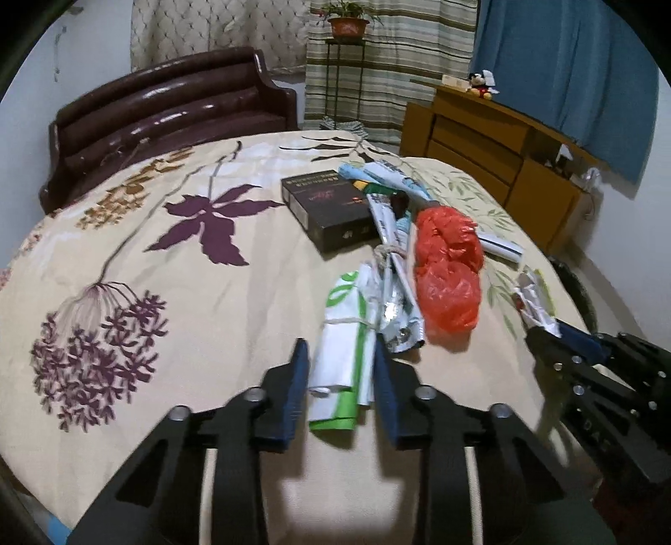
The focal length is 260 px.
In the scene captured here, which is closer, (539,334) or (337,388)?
(337,388)

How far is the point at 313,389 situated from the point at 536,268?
22.2cm

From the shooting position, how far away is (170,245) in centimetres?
18.1

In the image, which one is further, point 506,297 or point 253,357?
point 506,297

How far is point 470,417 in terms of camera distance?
65 mm

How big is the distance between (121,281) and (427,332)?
0.226m

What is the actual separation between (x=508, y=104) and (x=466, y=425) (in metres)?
2.041

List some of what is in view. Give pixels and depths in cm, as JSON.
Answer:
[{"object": "dark box", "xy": [331, 210], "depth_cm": 18.5}, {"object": "cream bedspread", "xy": [168, 294], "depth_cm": 14.9}, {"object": "crumpled red plastic bag", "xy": [447, 268], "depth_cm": 13.7}]

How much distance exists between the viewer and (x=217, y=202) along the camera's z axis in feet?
0.737

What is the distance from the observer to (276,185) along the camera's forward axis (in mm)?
249

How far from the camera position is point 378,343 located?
11.3 cm

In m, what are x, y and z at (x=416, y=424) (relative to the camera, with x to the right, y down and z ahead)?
(0.023, 0.043, 0.067)

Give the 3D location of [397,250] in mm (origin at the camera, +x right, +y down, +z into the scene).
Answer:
(36, -19, 157)

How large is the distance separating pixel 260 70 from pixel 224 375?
236.1 cm

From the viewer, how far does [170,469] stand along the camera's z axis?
0.042 m

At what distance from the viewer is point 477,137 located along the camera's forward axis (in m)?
1.124

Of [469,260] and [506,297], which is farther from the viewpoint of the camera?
[506,297]

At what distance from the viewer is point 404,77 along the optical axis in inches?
61.95
